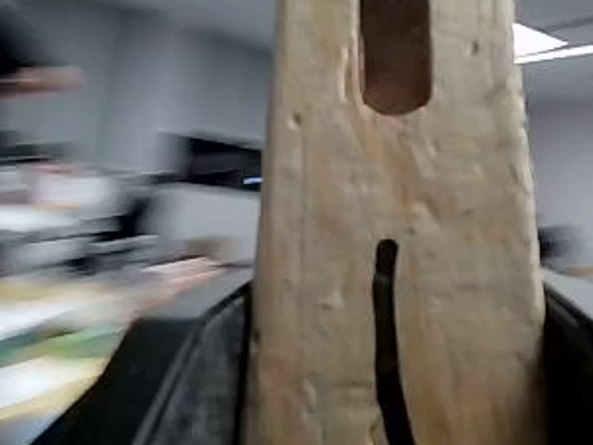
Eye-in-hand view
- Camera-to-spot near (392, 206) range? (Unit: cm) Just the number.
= 7.7
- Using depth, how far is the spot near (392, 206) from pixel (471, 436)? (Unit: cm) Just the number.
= 3.0
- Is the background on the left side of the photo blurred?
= Yes, the left side of the background is blurred.
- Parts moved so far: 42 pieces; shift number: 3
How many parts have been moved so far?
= 42 pieces
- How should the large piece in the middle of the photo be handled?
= Hold it firmly by its two sides and move it steadily so it doesn't slip or knock into anything.
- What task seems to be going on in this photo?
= Gripping or moving a wooden piece
